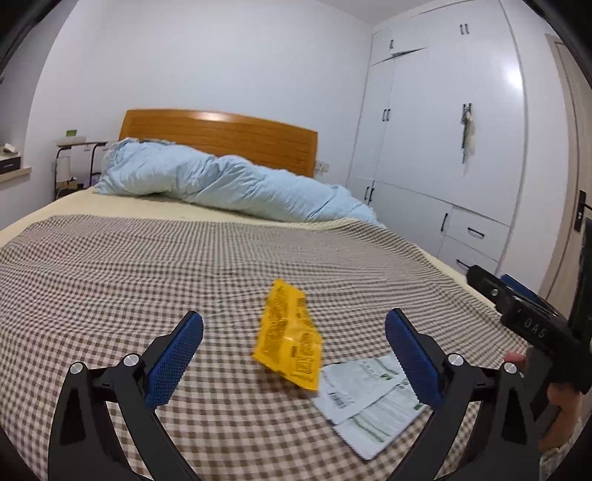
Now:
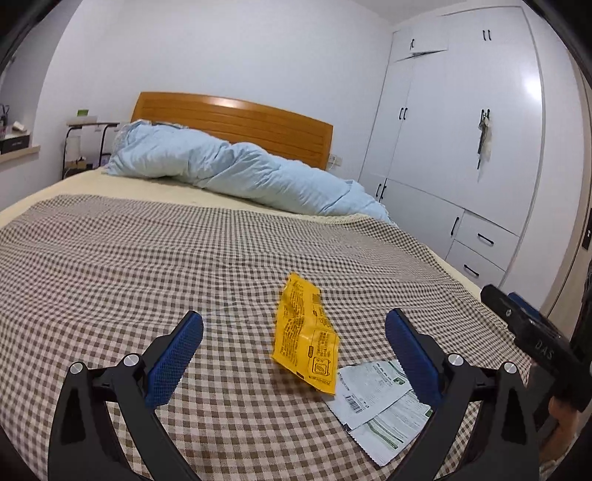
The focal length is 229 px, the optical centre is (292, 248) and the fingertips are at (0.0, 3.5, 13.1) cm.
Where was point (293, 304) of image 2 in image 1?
[277, 308]
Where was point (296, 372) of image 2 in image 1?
[278, 371]
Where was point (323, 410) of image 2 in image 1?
[307, 406]
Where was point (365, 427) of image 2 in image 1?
[350, 422]
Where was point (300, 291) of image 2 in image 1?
[285, 296]
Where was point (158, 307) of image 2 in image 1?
[151, 317]
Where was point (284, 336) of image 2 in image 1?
[267, 337]
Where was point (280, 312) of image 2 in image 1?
[265, 316]
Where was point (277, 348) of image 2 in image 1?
[259, 349]
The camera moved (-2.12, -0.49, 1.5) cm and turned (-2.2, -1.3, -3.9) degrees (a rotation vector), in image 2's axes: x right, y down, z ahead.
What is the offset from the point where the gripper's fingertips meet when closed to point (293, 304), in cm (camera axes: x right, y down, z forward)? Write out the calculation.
Match in image 1: (277, 308)
Lens distortion: too large to triangulate
Depth ~ 30.5 cm
Right of the camera = (x - centre x) * depth / focal length = (293 - 292) * 30.5 / 229 = 0.1 cm
Down from the camera = (y - centre y) * depth / focal length = (304 - 248) * 30.5 / 229 = 7.5 cm
Offset = (right, down, depth) - fingertips = (0.1, 7.5, 30.5) - (0.0, 3.5, 13.1) = (0.1, 4.0, 17.4) cm
Is that point where the fingertips would close? no
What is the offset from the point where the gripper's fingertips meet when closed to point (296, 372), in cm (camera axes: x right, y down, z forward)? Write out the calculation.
Match in image 1: (278, 371)
Lens distortion: too large to triangulate
Depth ~ 18.9 cm
Right of the camera ~ 0.3 cm
Down from the camera ~ 11.5 cm
Offset = (right, down, depth) - fingertips = (0.3, 11.5, 18.9) - (0.0, 3.5, 13.1) = (0.3, 8.0, 5.8) cm
Is that point where the fingertips would close? no
